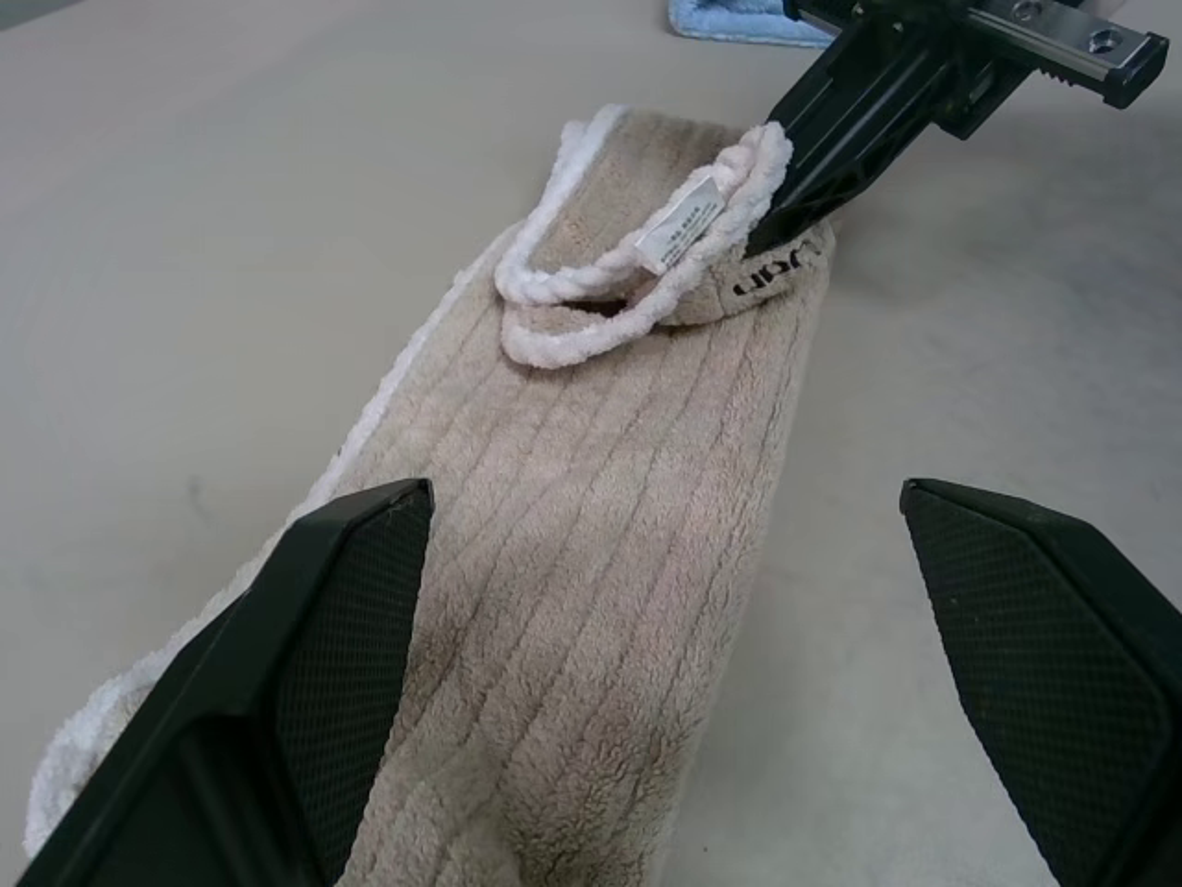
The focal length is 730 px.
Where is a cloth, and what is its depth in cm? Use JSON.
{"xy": [604, 485], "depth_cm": 18.6}
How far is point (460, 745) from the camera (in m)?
0.137
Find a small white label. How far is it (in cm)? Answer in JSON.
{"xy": [671, 235], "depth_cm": 19.4}
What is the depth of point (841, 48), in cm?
20.3
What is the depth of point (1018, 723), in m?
0.077
